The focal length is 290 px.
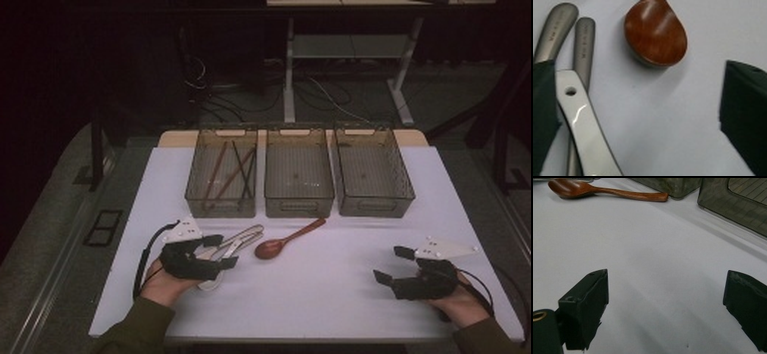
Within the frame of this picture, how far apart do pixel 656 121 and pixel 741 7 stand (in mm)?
139

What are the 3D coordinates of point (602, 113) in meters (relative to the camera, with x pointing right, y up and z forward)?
(-0.027, -0.014, 0.162)

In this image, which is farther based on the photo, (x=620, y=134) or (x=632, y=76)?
(x=632, y=76)

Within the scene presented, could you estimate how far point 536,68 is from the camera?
0.292ft

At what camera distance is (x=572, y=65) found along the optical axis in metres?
0.171

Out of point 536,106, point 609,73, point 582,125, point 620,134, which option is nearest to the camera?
point 536,106

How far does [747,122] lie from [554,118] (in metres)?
0.058

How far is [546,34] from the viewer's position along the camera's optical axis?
174 mm

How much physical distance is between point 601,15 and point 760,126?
0.498 feet

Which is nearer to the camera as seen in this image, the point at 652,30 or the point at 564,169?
the point at 564,169

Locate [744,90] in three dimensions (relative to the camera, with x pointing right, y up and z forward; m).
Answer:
(0.026, 0.000, 0.087)

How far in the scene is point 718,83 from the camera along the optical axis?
0.643 ft

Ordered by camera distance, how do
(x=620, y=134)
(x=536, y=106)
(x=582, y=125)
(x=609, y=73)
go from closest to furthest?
(x=536, y=106), (x=582, y=125), (x=620, y=134), (x=609, y=73)

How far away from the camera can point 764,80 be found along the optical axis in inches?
3.41

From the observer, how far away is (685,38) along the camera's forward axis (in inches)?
7.62

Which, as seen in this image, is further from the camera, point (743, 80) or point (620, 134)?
point (620, 134)

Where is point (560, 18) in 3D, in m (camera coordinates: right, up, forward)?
(-0.059, 0.046, 0.185)

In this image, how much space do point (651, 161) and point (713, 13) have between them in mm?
136

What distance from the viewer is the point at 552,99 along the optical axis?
0.295 ft

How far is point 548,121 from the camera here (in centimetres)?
8.6

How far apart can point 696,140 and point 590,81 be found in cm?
6.8

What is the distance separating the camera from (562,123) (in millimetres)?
153

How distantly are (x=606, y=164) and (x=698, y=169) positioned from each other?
53mm
